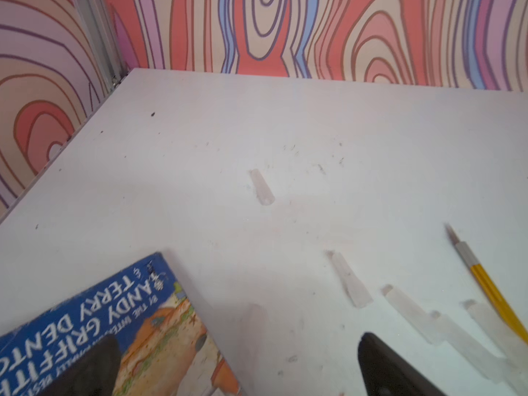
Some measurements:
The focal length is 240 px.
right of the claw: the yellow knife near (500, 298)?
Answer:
yep
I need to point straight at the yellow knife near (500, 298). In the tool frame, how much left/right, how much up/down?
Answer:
right by 7.8 inches, down by 2.0 inches
